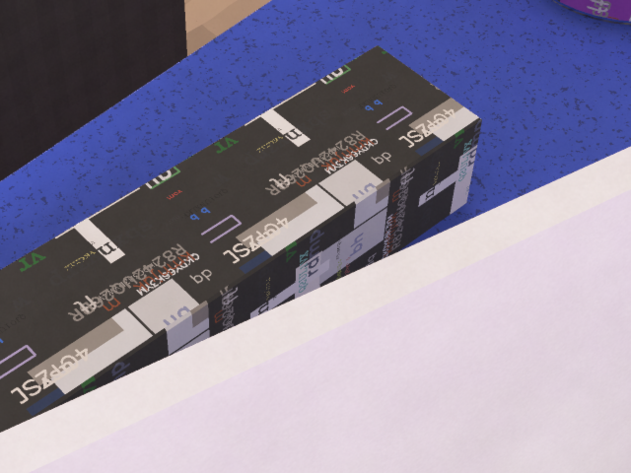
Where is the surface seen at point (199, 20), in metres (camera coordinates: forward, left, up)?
(1.838, 0.171, 0.319)

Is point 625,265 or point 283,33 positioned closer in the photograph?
point 625,265

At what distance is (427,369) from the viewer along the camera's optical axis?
0.18m

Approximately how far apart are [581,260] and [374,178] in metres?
0.18

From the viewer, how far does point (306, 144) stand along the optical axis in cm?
36.7

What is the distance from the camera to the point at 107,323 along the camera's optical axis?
1.054 ft

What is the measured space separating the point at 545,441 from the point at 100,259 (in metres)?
0.15

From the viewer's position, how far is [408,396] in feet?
0.61

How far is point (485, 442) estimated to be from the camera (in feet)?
0.70

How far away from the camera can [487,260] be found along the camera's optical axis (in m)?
0.17

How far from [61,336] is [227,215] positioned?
2.31 inches

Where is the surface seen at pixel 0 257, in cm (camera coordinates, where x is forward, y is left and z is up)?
(38.5, 9.7, -0.7)

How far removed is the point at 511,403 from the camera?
20.8cm

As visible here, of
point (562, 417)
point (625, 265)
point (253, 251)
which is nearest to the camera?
point (625, 265)

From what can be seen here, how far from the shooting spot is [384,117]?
37.5 centimetres

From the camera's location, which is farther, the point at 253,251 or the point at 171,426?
the point at 253,251

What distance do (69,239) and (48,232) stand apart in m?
0.06

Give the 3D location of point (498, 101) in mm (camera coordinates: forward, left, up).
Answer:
(439, -64, 47)

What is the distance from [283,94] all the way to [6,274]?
14.2 cm

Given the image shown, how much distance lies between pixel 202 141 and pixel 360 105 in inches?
2.65

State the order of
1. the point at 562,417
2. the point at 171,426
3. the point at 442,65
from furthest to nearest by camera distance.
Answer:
the point at 442,65, the point at 562,417, the point at 171,426

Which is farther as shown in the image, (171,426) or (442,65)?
(442,65)

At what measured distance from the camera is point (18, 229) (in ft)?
1.29
